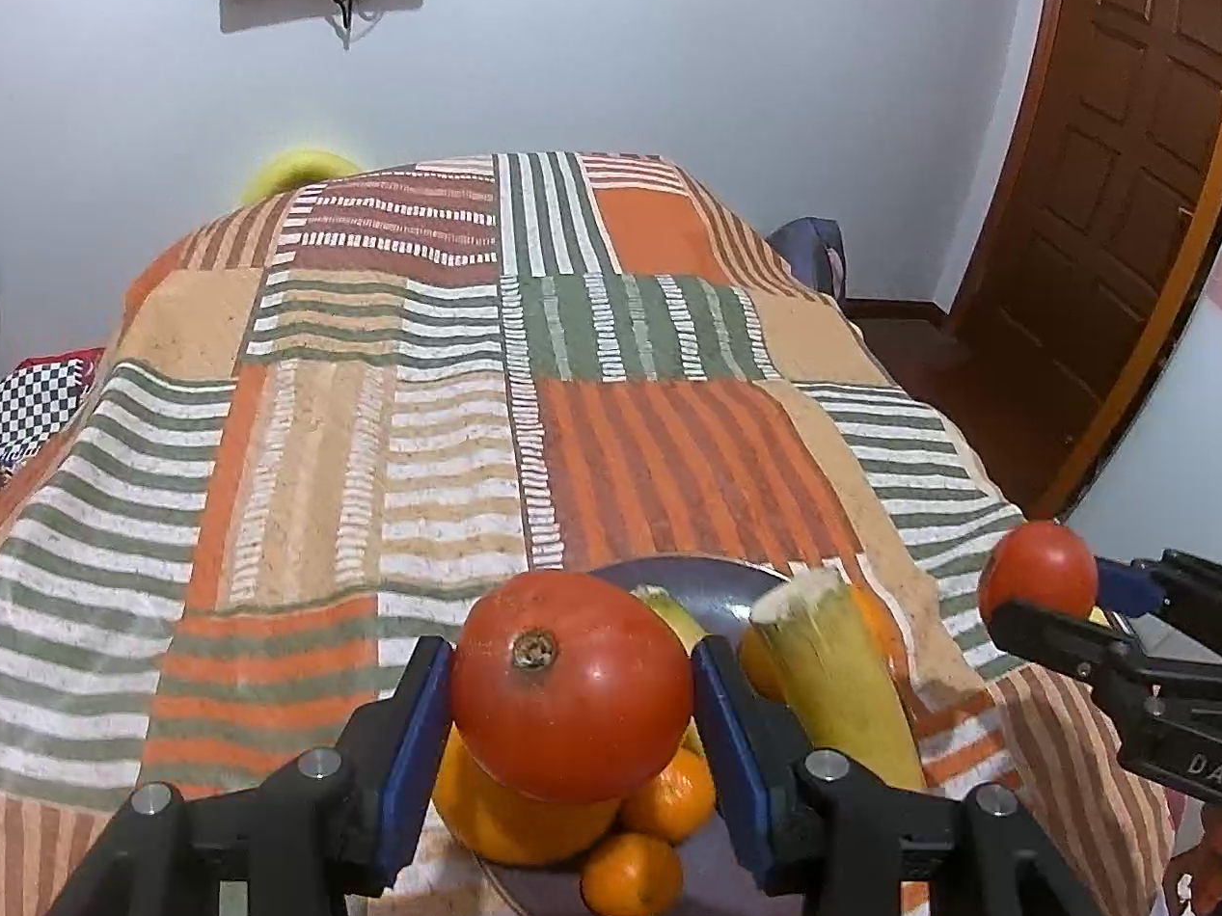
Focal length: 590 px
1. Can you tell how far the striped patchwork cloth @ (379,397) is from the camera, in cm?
Around 37.2 centimeters.
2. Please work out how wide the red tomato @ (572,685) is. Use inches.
Around 1.8 inches.
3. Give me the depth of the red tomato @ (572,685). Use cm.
Around 9.8 centimeters.
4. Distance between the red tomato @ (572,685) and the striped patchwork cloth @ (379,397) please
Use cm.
Around 31.9 centimeters.
